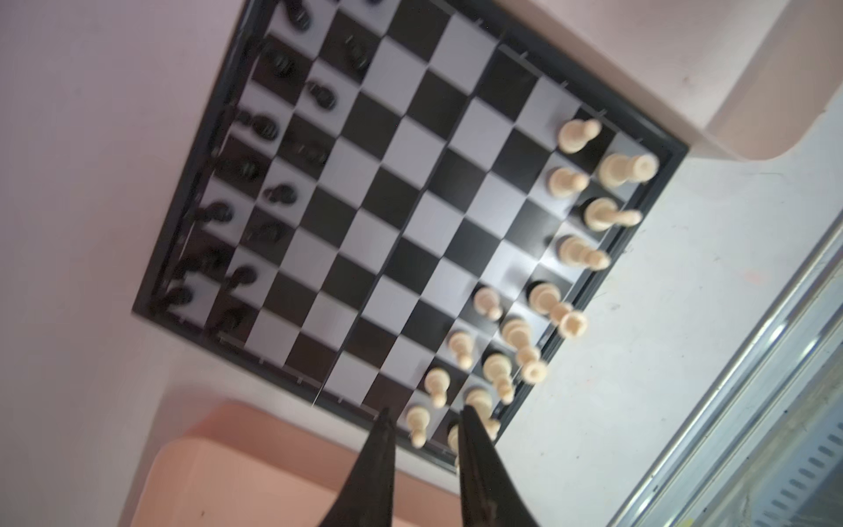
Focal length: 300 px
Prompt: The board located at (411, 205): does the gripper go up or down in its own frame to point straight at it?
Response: For pointing at the board located at (411, 205), the required vertical shift in the gripper frame is up.

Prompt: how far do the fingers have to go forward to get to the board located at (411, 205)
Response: Along the gripper's pointing direction, the board located at (411, 205) lies ahead of the fingertips by 10.9 cm.

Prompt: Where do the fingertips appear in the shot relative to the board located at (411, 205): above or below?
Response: In the shot, the fingertips are below the board located at (411, 205).

